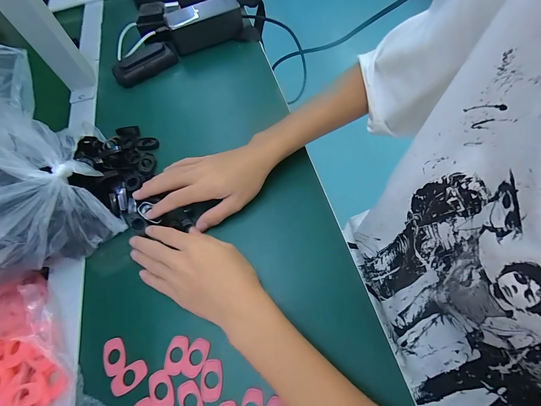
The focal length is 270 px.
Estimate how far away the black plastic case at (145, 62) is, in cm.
45.7
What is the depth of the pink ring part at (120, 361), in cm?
25.8
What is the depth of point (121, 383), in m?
0.246
